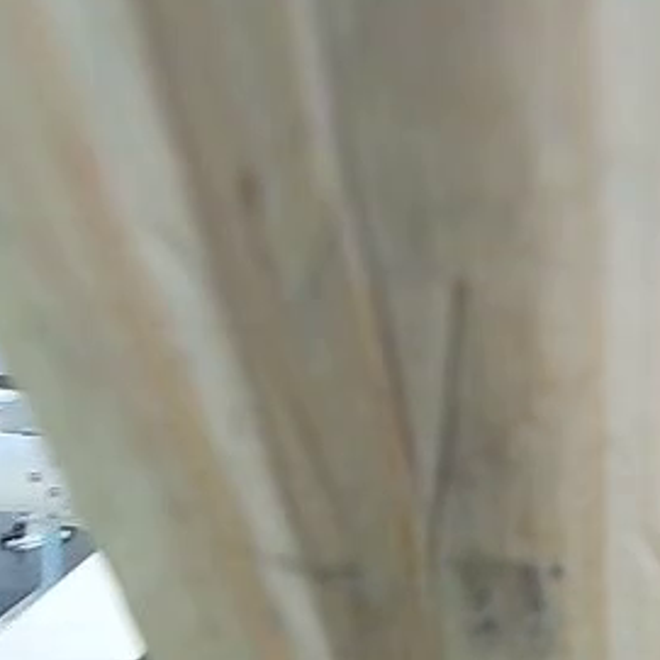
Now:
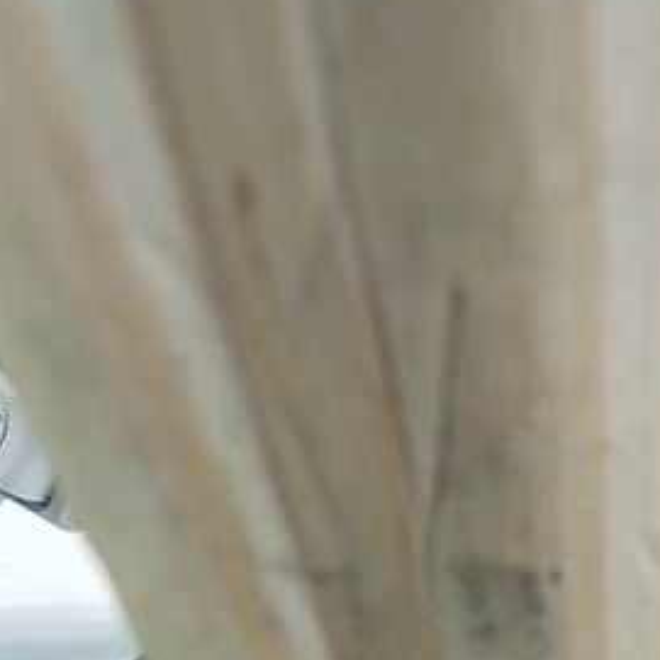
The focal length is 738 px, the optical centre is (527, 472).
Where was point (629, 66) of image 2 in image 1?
moved
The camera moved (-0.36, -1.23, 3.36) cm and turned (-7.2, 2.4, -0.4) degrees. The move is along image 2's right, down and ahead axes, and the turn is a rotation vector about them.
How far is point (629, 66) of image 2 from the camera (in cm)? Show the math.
In image 1: it moved, so can't triangulate
Depth by eye ≈ 3.5 cm
